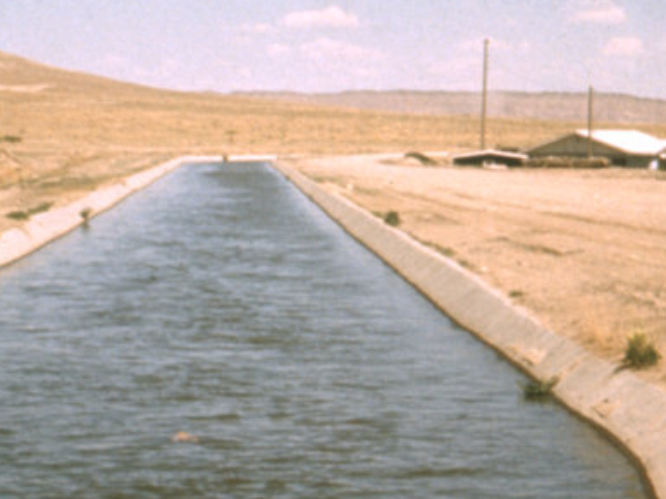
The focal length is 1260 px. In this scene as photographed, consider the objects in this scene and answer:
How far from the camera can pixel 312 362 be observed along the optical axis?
18.9m

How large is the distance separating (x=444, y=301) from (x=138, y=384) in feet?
34.1

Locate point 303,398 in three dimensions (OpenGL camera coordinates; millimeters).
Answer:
(-381, -1912, -16293)

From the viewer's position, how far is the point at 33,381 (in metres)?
17.2

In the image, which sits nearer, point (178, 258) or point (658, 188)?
point (178, 258)

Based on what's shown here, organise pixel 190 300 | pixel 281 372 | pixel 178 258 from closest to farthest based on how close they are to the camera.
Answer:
pixel 281 372, pixel 190 300, pixel 178 258

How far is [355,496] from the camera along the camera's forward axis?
1195 cm

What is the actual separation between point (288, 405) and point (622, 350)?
15.8ft

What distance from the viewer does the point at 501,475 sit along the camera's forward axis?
13.0 metres

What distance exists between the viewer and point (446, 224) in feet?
140

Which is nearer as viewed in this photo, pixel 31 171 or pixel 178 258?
pixel 178 258

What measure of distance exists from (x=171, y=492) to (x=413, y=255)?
20.9 m

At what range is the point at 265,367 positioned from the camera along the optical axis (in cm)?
1827

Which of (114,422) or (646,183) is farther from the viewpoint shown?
(646,183)

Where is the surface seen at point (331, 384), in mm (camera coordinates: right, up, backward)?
(-28, -1843, -17315)

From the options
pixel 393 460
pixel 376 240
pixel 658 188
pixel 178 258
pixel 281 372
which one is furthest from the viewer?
pixel 658 188

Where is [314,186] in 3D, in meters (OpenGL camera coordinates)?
(-1.01, 3.32, -66.35)

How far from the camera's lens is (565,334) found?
64.1ft

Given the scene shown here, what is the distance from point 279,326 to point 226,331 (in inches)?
45.1

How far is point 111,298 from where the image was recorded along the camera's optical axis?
25.5 m

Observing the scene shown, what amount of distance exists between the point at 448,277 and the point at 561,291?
3889 mm

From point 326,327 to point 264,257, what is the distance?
39.1ft

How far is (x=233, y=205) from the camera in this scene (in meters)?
54.7
